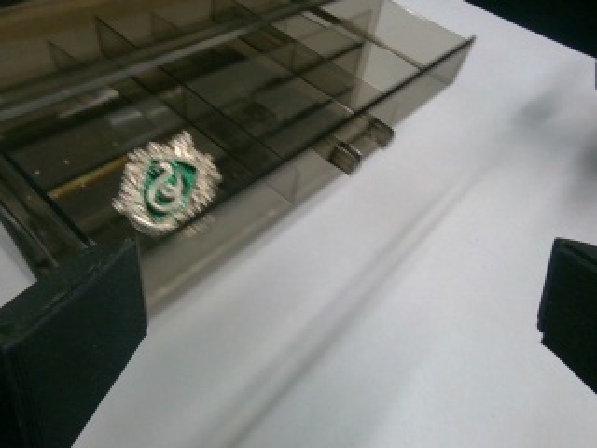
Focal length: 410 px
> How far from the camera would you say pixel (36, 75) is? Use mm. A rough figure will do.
255 mm
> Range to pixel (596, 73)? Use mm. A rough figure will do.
304 mm
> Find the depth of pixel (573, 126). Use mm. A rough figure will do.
374 mm
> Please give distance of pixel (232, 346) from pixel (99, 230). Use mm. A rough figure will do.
92 mm
